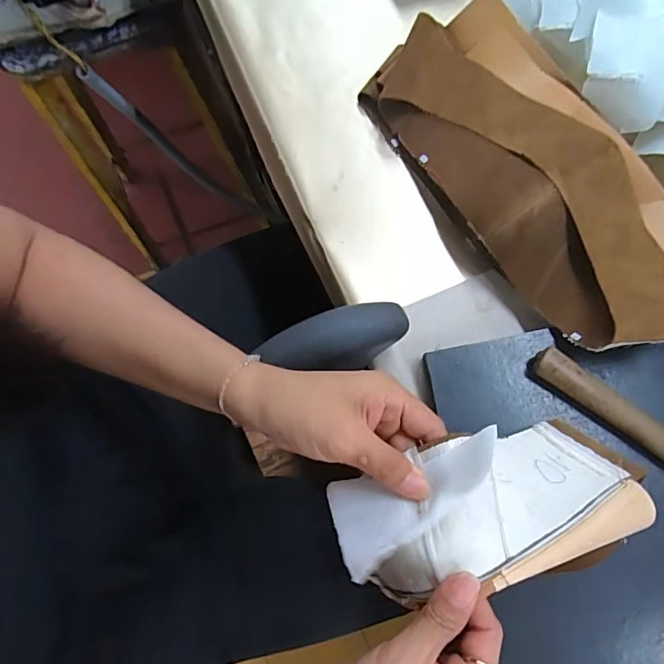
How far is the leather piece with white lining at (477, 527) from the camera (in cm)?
30.1
